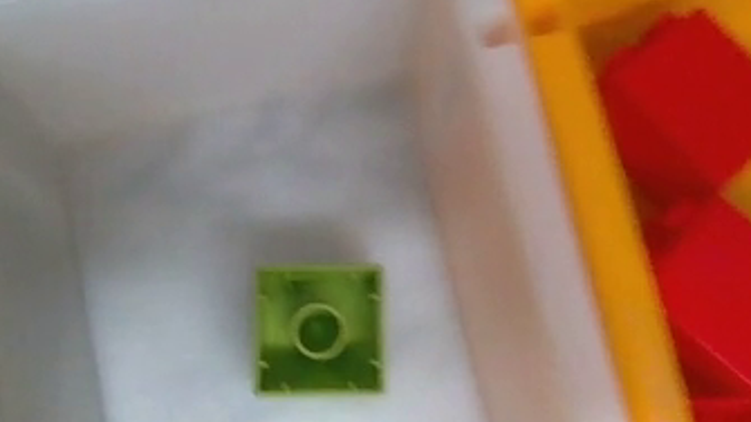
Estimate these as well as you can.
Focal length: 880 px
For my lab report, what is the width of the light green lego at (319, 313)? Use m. 0.030 meters
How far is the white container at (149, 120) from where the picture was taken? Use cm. 23.8 centimeters
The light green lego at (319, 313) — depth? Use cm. 21.3 centimeters
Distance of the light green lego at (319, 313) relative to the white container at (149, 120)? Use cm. 7.3 centimeters
